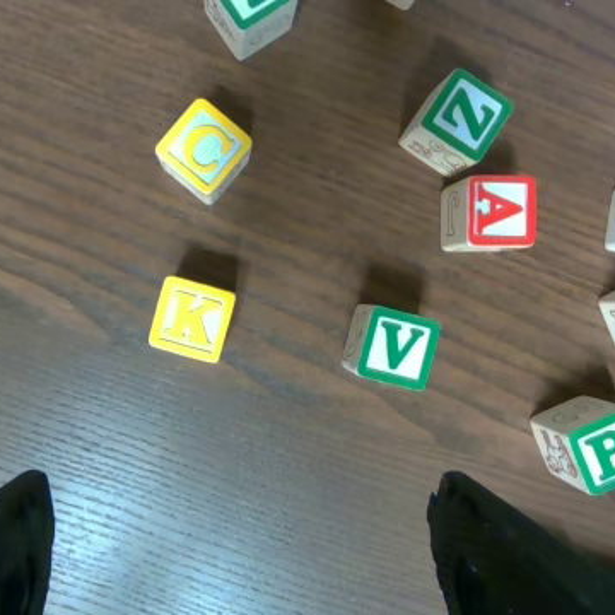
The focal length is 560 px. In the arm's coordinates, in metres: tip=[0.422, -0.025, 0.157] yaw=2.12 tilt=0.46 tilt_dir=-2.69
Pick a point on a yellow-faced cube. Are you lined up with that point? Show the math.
Yellow-faced cube: pixel (193, 310)
Spot straight below the gripper: (218, 382)
Gap right in the picture ≈ -0.011 m
Gap up in the picture ≈ 0.034 m
Picture right, in the arm's axes = (cos(yaw), sin(yaw)) = (cos(2.12), sin(2.12)) = (-0.522, 0.853)
Picture up, in the arm's axes = (-sin(yaw), cos(yaw)) = (-0.853, -0.522)
Move = gap right * picture right + gap up * picture up = -0.011 * (-0.522, 0.853) + 0.034 * (-0.853, -0.522) = (-0.023, -0.027) m
Goal = tip + move = (0.422, -0.025) + (-0.023, -0.027) = (0.399, -0.052) m
Distance to move = sqrt((-0.023)^2 + (-0.027)^2) = 0.035 m
Lined up (within 0.02 m)? 0.035 >= 0.02, so no
